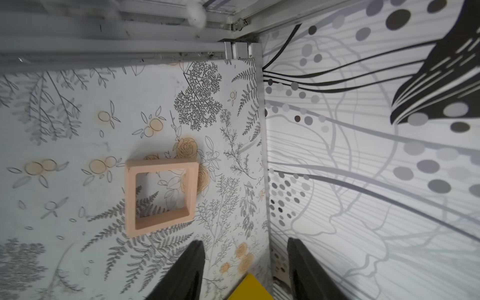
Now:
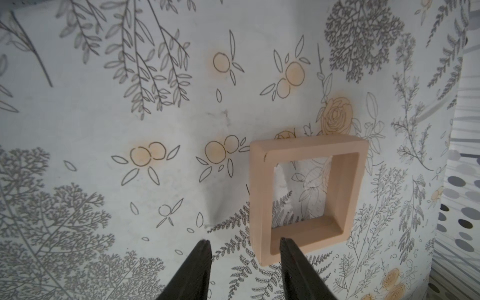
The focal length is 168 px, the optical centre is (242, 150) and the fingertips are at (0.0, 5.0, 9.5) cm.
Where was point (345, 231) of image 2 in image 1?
[191, 214]
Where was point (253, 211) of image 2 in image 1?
[126, 205]
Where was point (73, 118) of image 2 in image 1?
out of view
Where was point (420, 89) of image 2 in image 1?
[238, 136]
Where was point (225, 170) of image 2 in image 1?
[105, 178]
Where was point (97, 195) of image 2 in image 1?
out of view
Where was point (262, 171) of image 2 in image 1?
[128, 178]
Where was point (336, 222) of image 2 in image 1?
[187, 209]
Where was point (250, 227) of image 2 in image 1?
[125, 216]
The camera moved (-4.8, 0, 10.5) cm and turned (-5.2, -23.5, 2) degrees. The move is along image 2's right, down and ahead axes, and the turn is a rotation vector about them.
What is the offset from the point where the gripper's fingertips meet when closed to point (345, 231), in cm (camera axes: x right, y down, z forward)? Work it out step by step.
Same point in image 1: (191, 214)
Lens distortion: small
Without the rotation = (191, 214) rotated by (5.2, 23.5, -2) degrees = (264, 196)
Shift in x = 264 - 345 = -81 px
Pixels from centre = 264 - 242 = 22 px
Depth = (focal length * move right - pixels from centre * move ahead) / shift = (168 * (-4.8) - 22 * 10.5) / (-81) = (-806.4 - 231) / (-81) = -1037.4 / (-81) = 12.8 cm
Right of the camera ≈ 7.9 cm
Down from the camera ≈ 5.8 cm
Offset = (right, down, depth) - fingertips = (7.9, 5.8, 12.8) - (0.0, 5.0, 9.5) = (7.9, 0.8, 3.3) cm
Would closing now pinch that exact spot? no
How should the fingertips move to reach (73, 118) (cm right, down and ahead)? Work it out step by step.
Same point in image 1: out of view, so can't triangulate
Estimated depth ≈ 7.8 cm
Right of the camera = (x - centre x) * depth / focal length = (73 - 242) * 7.8 / 168 = -7.8 cm
Down from the camera = (y - centre y) * depth / focal length = (118 - 150) * 7.8 / 168 = -1.5 cm
Offset = (right, down, depth) - fingertips = (-7.8, -1.5, 7.8) - (0.0, 5.0, 9.5) = (-7.8, -6.5, -1.7) cm
Would closing now pinch that exact spot? no
